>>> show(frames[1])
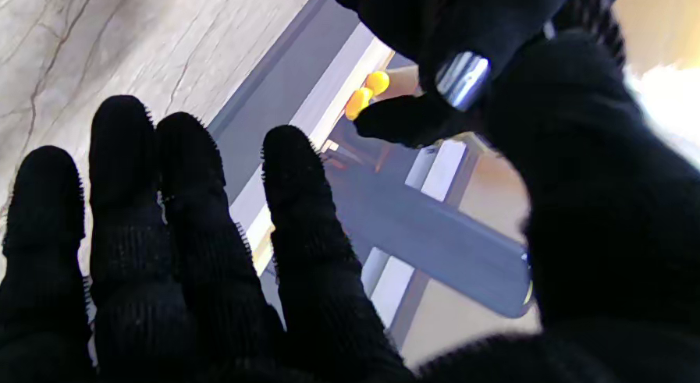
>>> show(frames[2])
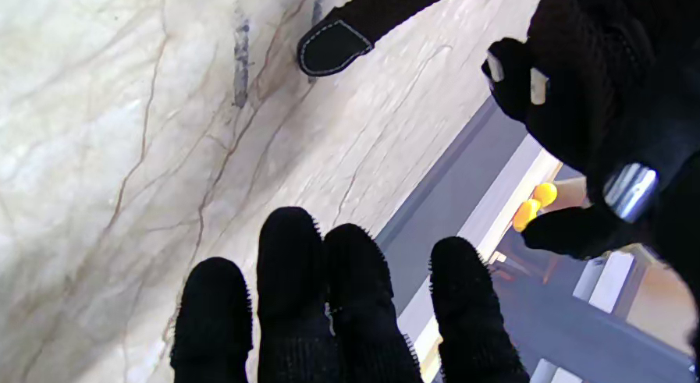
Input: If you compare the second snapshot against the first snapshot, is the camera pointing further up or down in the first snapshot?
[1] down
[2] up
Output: 1
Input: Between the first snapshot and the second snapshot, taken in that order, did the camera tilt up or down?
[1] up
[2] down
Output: 1
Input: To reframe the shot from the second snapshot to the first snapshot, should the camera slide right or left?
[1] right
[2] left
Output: 1
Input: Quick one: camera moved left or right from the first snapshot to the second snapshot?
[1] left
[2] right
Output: 1
